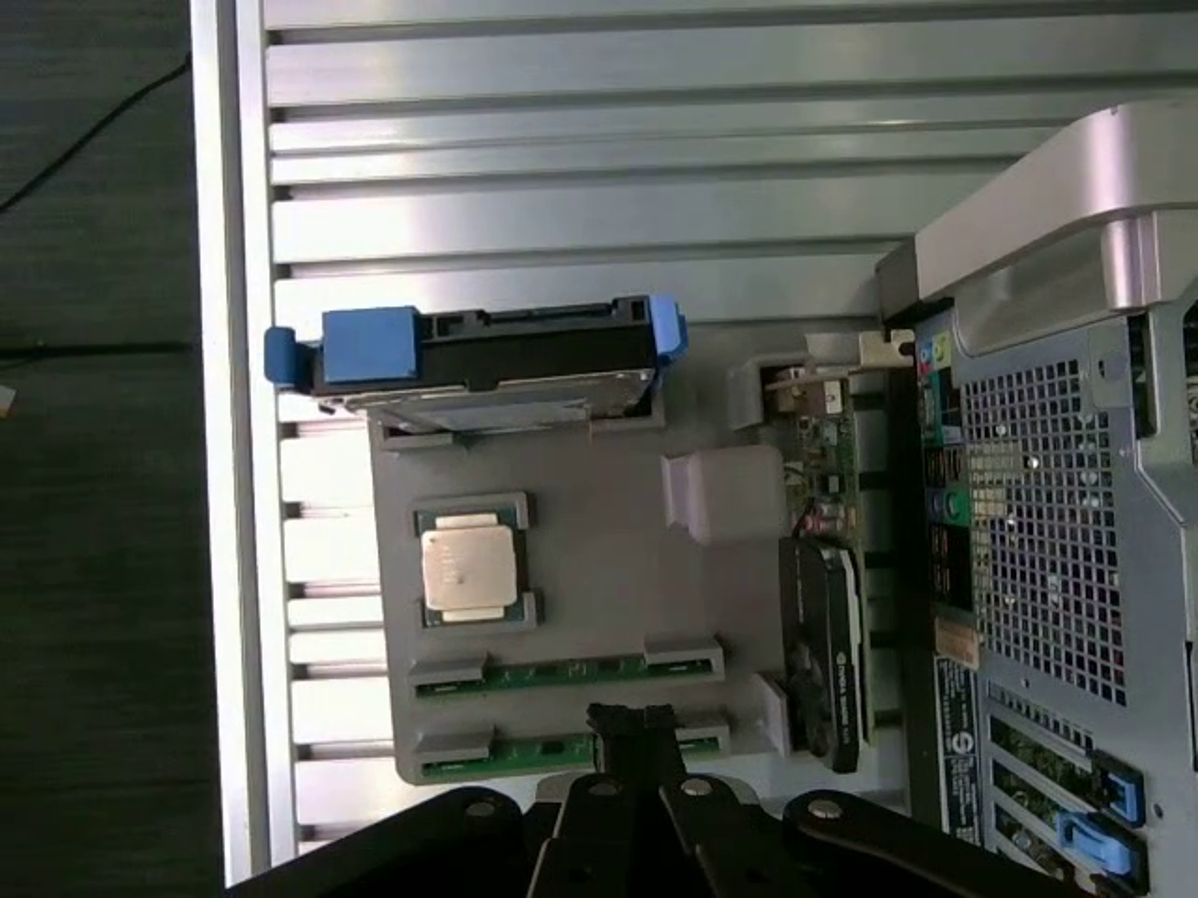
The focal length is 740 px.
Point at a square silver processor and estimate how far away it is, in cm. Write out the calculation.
Pixel: (468, 556)
Endpoints: (465, 514), (472, 619)
Size in the image = sqrt((472 - 465)^2 + (619 - 514)^2) = 105 px
True size ≈ 4.9 cm
Distance from the camera = focal length * true size / size in the image = 740 * 4.9 / 105 = 34.5 cm
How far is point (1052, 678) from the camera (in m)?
0.260
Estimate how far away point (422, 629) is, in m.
0.345
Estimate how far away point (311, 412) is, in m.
0.366
